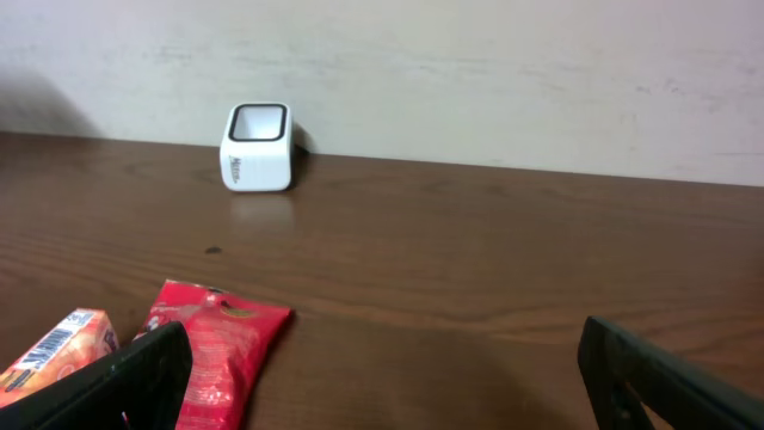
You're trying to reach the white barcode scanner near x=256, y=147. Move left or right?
left
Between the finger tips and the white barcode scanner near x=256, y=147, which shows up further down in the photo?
the finger tips
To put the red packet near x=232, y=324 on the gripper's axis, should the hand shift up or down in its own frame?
down
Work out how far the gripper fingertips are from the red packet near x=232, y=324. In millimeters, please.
208
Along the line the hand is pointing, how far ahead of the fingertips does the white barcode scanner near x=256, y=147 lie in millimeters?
396
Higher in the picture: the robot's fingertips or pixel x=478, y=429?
the robot's fingertips
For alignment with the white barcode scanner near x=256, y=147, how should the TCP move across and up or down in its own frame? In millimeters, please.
left: 154, down: 53
